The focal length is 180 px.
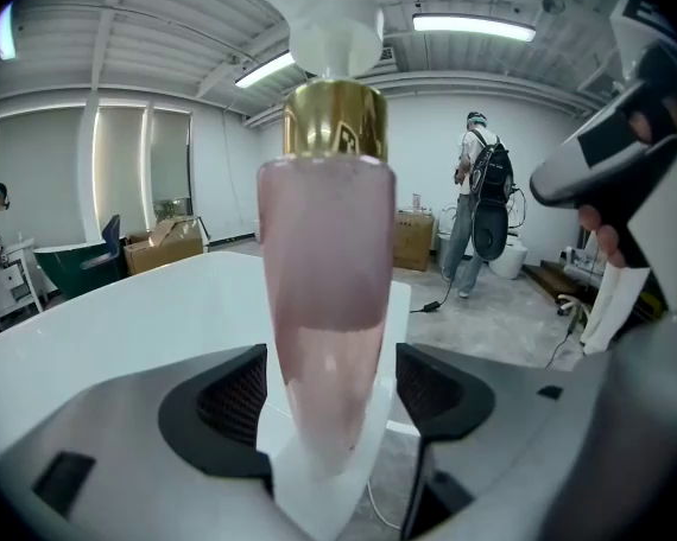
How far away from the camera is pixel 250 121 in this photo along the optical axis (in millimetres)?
2841

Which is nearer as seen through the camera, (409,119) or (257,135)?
(409,119)

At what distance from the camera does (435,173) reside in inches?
92.98

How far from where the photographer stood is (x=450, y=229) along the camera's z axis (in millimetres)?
2260

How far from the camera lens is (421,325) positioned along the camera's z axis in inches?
45.77

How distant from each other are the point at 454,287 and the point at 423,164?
197.5 centimetres

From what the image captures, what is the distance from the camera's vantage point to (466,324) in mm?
1135

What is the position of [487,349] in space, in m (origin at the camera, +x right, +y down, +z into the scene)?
(0.923, 0.505, 0.891)

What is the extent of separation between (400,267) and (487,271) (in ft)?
4.25

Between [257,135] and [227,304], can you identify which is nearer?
[227,304]

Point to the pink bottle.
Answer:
(323, 311)

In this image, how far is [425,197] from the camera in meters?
2.55

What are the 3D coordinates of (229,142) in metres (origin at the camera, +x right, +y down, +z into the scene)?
(-2.305, -2.670, 2.920)

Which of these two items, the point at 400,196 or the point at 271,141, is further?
the point at 271,141

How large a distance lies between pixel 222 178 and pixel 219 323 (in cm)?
377.3

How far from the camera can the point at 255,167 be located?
365.9cm

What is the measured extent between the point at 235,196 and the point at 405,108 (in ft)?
12.22

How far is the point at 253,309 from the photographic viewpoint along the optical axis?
57.8cm
